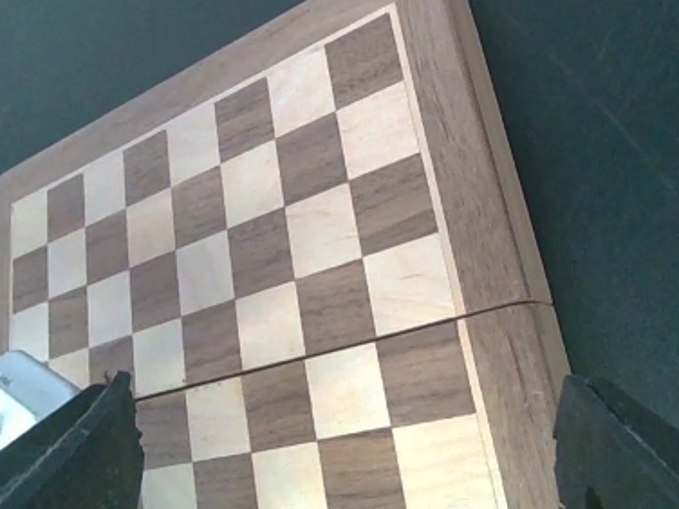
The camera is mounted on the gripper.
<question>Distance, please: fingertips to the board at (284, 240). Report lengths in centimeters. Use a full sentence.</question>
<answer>The gap between the jaw tips and the board at (284, 240) is about 18.0 centimeters.</answer>
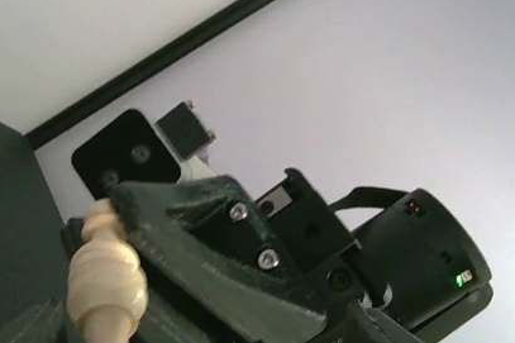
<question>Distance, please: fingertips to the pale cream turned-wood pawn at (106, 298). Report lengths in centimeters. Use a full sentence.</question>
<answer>The gap between the jaw tips and the pale cream turned-wood pawn at (106, 298) is about 2.0 centimeters.</answer>
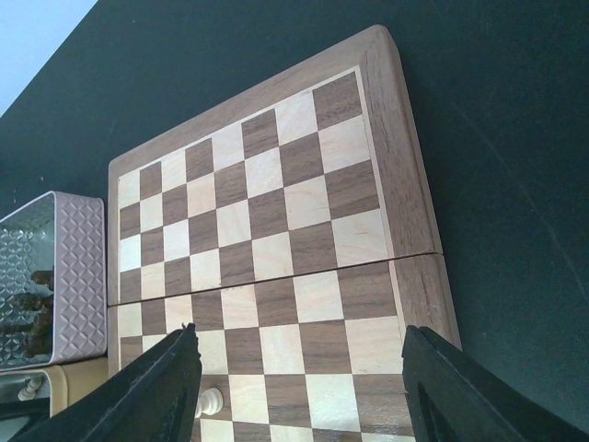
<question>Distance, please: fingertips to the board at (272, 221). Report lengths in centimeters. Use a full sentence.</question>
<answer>The gap between the jaw tips and the board at (272, 221) is about 14.9 centimeters.</answer>
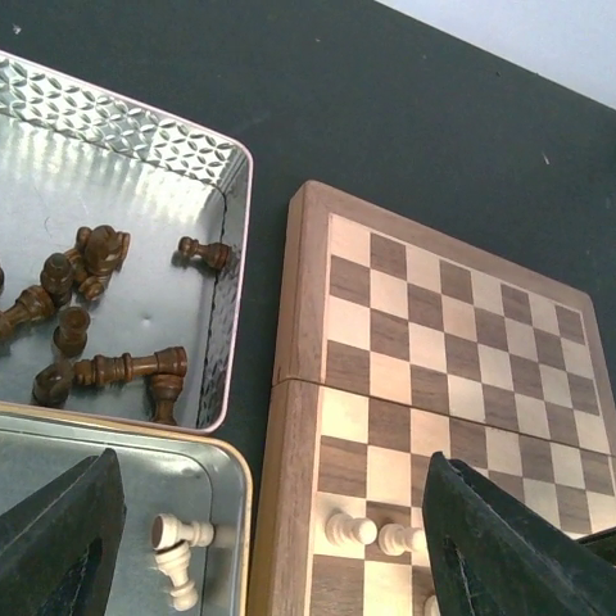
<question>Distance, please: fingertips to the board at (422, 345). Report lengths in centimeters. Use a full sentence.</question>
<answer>The gap between the jaw tips and the board at (422, 345) is about 25.5 centimeters.</answer>
